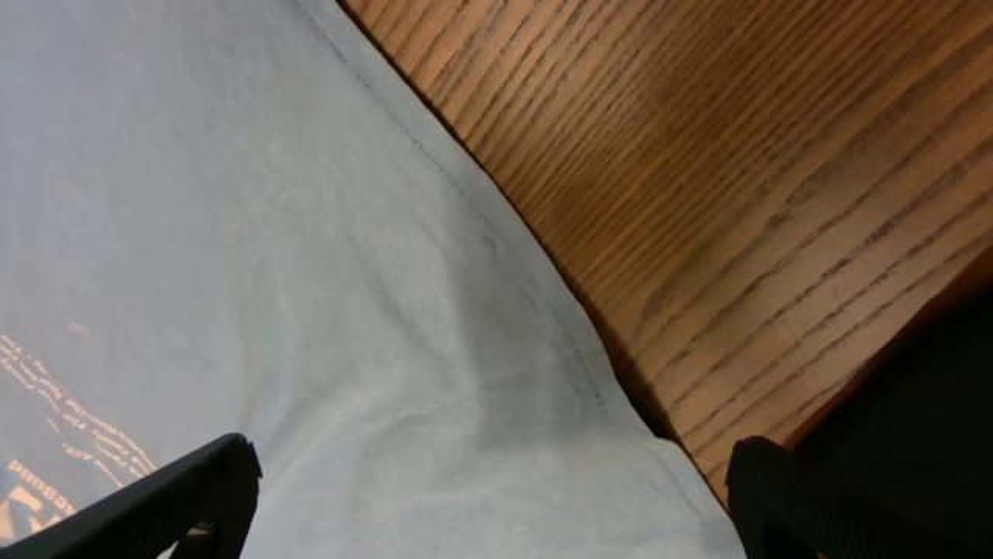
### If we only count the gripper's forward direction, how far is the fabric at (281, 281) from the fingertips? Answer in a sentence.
Projected onto the approach axis, the distance from the fingertips to the fabric at (281, 281) comes to 10.5 cm.

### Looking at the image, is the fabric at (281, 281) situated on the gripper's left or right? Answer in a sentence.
To reach the fabric at (281, 281), the hand has to go left.

